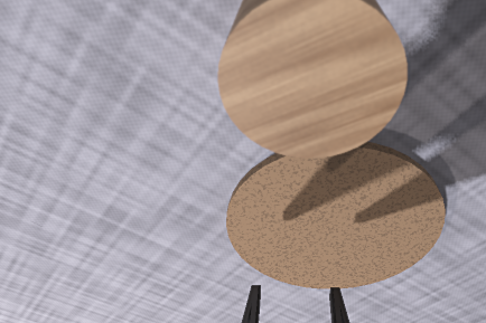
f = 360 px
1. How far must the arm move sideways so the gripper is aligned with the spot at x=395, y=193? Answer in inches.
Right by 1.5 in
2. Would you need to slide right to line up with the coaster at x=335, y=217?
Yes
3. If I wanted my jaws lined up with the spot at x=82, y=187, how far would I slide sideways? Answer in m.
Left by 0.083 m
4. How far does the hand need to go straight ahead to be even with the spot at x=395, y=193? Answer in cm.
2.4 cm
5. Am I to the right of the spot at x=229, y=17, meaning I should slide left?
Yes
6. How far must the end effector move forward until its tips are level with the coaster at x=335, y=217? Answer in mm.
25 mm
